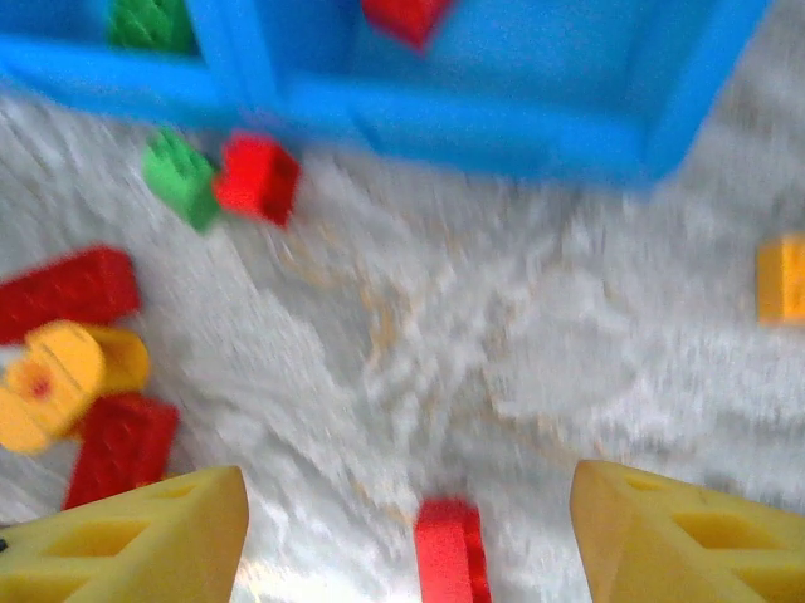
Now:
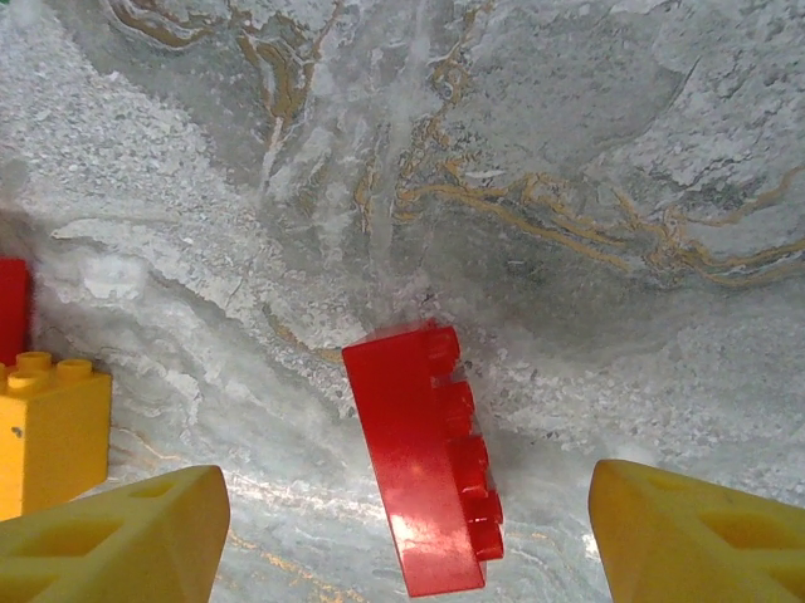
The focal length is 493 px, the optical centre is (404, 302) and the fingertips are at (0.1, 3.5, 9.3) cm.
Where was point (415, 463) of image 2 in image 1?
out of view
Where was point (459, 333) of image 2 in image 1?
[481, 511]
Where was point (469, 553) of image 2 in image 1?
out of view
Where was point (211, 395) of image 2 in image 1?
[298, 528]
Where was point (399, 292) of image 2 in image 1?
[443, 474]
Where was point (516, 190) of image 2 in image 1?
[529, 425]
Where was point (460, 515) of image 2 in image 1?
out of view
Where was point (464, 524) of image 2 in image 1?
out of view
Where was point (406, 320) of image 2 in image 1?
[446, 496]
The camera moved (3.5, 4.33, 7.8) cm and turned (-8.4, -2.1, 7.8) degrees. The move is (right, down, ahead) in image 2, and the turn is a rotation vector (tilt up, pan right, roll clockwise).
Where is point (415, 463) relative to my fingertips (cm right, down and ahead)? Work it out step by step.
Same point in image 1: out of view, so can't triangulate
Estimated depth ~ 11.5 cm
Right of the camera = (x - centre x) * depth / focal length = (415 - 404) * 11.5 / 493 = 0.3 cm
Down from the camera = (y - centre y) * depth / focal length = (463 - 302) * 11.5 / 493 = 3.8 cm
Offset = (right, down, depth) - fingertips = (0.3, 3.8, 11.5) - (0.1, 3.5, 9.3) = (0.2, 0.3, 2.2) cm
Is that point where the fingertips would close? no
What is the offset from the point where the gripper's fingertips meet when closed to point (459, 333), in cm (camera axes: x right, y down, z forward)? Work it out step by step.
Same point in image 1: (481, 511)
Lens distortion: small
With the camera's turn undone = (481, 511) rotated by (8.4, 2.1, -7.8) degrees = (517, 419)
Parallax in y = 419 - 333 = 86 px
Pixels from centre = 419 - 302 = 117 px
Depth = (focal length * move down - pixels from centre * move ahead) / parallax = (493 * 4.33 - 117 * 7.8) / 86 = (2134.69 - 912.6) / 86 = 1222.09 / 86 = 14.2 cm
Right of the camera = (x - centre x) * depth / focal length = (459 - 404) * 14.2 / 493 = 1.6 cm
Down from the camera = (y - centre y) * depth / focal length = (333 - 302) * 14.2 / 493 = 0.9 cm
Offset = (right, down, depth) - fingertips = (1.6, 0.9, 14.2) - (0.1, 3.5, 9.3) = (1.5, -2.6, 4.9) cm
Is that point where the fingertips would close? no
